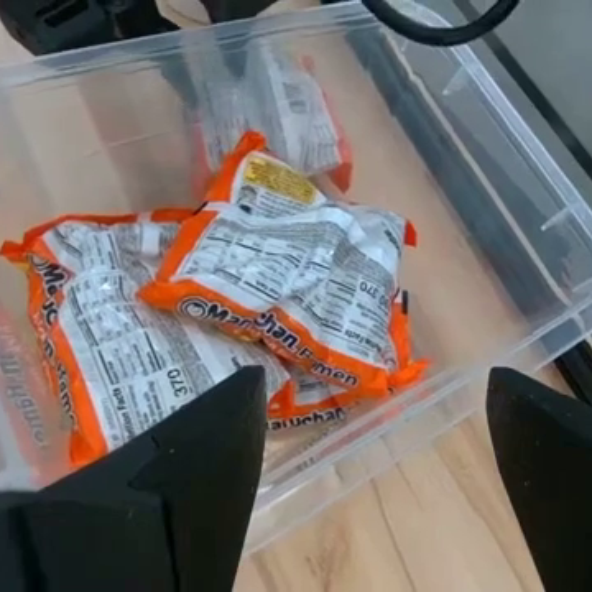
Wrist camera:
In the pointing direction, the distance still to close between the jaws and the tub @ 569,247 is 15.0 cm.
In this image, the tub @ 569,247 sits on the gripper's right.
